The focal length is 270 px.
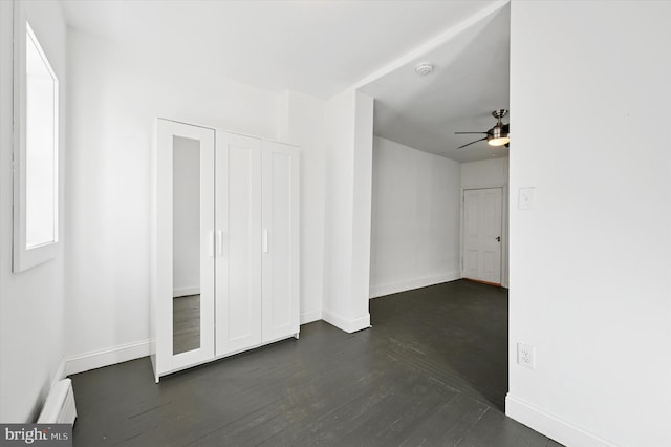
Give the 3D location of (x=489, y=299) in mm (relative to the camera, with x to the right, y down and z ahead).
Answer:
(2614, 1294, 4586)

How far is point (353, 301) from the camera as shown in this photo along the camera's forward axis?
10.3ft

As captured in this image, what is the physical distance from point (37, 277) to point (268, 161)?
178cm

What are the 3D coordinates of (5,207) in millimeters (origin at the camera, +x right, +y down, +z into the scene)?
(-1311, -65, 1071)

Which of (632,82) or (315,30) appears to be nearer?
(632,82)

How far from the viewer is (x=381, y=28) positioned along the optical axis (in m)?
2.11

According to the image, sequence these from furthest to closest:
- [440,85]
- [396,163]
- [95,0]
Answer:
[396,163]
[440,85]
[95,0]

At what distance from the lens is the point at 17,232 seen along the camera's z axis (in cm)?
114

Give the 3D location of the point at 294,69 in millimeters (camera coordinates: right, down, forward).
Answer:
(-418, -1551, 2721)

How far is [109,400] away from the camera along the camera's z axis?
1.87m

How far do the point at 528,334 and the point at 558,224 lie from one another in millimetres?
707

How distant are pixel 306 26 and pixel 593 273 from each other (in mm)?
2512

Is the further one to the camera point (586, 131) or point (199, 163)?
point (199, 163)

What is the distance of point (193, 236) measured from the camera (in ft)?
7.44

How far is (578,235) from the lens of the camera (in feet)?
4.99

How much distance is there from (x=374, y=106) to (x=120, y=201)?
2.92 metres

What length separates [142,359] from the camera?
7.99 feet

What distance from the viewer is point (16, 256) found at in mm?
1142

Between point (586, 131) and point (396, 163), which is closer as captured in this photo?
point (586, 131)

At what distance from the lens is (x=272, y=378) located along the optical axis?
7.12ft

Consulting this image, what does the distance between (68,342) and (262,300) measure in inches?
60.3

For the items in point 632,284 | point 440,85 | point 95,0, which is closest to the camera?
point 632,284

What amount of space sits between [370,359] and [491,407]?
3.24 ft
